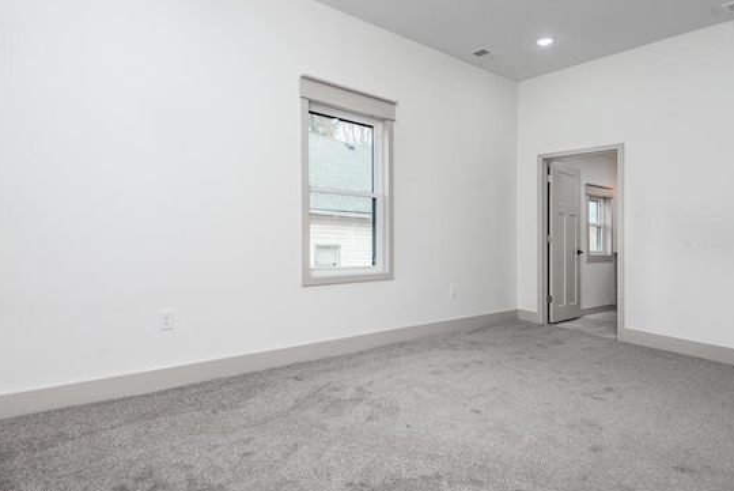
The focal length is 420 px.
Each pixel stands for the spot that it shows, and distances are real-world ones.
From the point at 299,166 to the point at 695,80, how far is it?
362cm

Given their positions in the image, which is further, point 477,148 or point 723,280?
point 477,148

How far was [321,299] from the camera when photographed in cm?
347

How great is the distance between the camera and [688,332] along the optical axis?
3.86 metres

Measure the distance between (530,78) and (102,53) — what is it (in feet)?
14.6

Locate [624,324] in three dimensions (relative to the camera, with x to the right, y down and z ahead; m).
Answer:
(2.57, 0.78, 4.25)

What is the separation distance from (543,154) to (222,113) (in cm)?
368

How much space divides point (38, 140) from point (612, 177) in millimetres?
6800

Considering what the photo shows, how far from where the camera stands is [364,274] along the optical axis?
3.74m

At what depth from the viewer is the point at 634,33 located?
384cm

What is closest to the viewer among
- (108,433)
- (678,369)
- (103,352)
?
(108,433)

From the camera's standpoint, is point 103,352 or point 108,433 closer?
point 108,433

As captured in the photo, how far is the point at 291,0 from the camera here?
10.6 feet

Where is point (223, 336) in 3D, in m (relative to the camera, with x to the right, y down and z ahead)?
(-1.00, 0.63, 2.95)

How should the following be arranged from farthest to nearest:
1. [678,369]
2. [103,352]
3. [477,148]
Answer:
1. [477,148]
2. [678,369]
3. [103,352]

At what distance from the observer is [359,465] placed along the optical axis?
1855 millimetres

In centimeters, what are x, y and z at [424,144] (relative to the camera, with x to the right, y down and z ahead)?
(58, -101, 420)

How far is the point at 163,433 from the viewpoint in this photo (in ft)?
6.97

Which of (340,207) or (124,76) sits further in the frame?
(340,207)

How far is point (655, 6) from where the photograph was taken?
11.0ft

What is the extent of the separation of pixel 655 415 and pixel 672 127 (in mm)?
2800

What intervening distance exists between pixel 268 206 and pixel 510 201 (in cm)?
318

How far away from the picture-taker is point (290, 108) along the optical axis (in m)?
3.24
